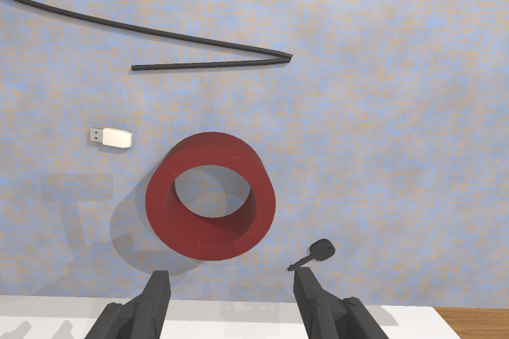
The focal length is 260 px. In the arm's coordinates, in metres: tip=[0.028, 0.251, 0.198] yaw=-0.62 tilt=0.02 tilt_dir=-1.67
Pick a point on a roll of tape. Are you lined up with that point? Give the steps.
Roll of tape: pixel (203, 229)
Where the gripper would land: (227, 190)
Error right in the image ≈ -0.026 m
Error up in the image ≈ -0.029 m
Image right, in the arm's axes = (cos(yaw), sin(yaw)) = (cos(-0.62), sin(-0.62)) = (0.814, -0.581)
Image up, in the arm's axes = (-sin(yaw), cos(yaw)) = (0.581, 0.814)
Move = error right × image right + error up × image up = -0.026 × (0.814, -0.581) + (-0.029) × (0.581, 0.814) = (-0.038, -0.009) m
Goal = tip + move = (0.028, 0.251) + (-0.038, -0.009) = (-0.010, 0.242) m
Length of the move = √((-0.038)² + (-0.009)²) = 0.039 m
Lined up (within 0.02 m)? 0.039 ≥ 0.02, so no
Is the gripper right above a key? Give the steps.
Key: pixel (317, 253)
Where the gripper would land: (227, 190)
Error right in the image ≈ 0.096 m
Error up in the image ≈ -0.078 m
Image right, in the arm's axes = (cos(yaw), sin(yaw)) = (cos(-0.62), sin(-0.62)) = (0.814, -0.581)
Image up, in the arm's axes = (-sin(yaw), cos(yaw)) = (0.581, 0.814)
Move = error right × image right + error up × image up = 0.096 × (0.814, -0.581) + (-0.078) × (0.581, 0.814) = (0.033, -0.119) m
Goal = tip + move = (0.028, 0.251) + (0.033, -0.119) = (0.061, 0.132) m
Length of the move = √(0.033² + (-0.119)²) = 0.123 m
Lined up (within 0.02 m)? 0.123 ≥ 0.02, so no
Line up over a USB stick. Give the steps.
USB stick: pixel (112, 137)
Where the gripper would land: (227, 190)
Error right in the image ≈ -0.103 m
Error up in the image ≈ 0.060 m
Image right, in the arm's axes = (cos(yaw), sin(yaw)) = (cos(-0.62), sin(-0.62)) = (0.814, -0.581)
Image up, in the arm's axes = (-sin(yaw), cos(yaw)) = (0.581, 0.814)
Move = error right × image right + error up × image up = -0.103 × (0.814, -0.581) + 0.060 × (0.581, 0.814) = (-0.049, 0.109) m
Goal = tip + move = (0.028, 0.251) + (-0.049, 0.109) = (-0.021, 0.360) m
Length of the move = √((-0.049)² + 0.109²) = 0.120 m
Already lined up (within 0.02 m)? 0.120 ≥ 0.02, so no
